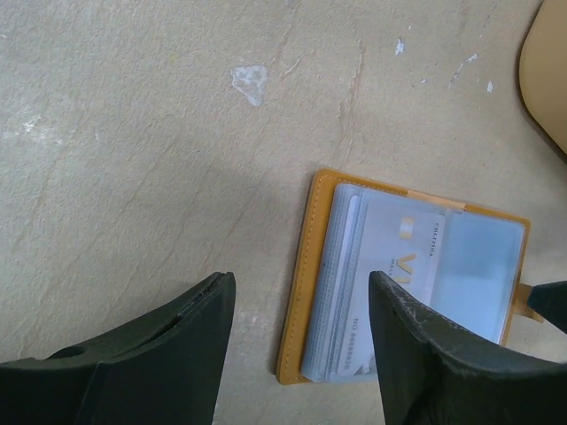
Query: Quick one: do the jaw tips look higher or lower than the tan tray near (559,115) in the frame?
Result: lower
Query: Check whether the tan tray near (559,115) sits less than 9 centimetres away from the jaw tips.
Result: no
